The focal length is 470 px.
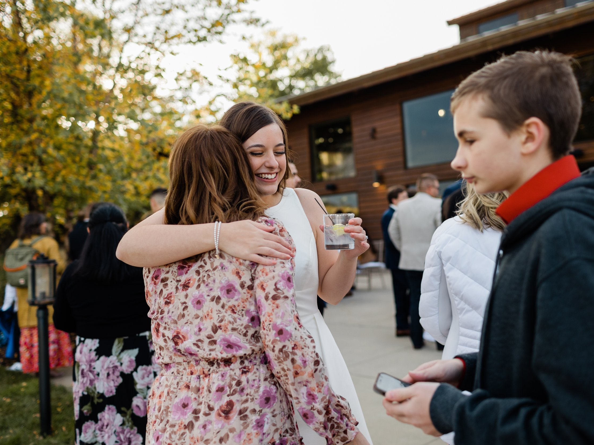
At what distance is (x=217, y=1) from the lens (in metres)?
6.84

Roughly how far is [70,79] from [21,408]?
12.6 feet

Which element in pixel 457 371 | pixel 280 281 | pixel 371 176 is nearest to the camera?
pixel 457 371

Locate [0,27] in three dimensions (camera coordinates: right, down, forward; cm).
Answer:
(-370, -245, 589)

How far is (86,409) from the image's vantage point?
306 cm

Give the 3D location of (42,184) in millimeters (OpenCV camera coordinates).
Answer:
(-3350, -500, 6193)

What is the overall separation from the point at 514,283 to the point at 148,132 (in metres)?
6.55

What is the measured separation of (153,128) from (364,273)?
20.4ft

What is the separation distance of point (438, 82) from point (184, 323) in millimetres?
11754

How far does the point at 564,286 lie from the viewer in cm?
79

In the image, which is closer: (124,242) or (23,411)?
(124,242)

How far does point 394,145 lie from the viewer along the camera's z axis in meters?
12.8

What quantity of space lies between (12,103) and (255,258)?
6764 mm

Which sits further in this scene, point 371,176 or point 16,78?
point 371,176

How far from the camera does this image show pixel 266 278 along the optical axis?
4.58 ft

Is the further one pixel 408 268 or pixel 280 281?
pixel 408 268

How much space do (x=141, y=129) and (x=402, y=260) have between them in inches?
164

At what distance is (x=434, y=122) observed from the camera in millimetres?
12044

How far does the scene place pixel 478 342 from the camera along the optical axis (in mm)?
2007

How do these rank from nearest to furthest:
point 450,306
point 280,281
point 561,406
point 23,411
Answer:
point 561,406, point 280,281, point 450,306, point 23,411

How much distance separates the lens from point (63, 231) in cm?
994

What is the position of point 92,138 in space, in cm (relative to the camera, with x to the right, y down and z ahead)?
(-295, -122, 678)

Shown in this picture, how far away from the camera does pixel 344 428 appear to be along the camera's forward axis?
4.71ft
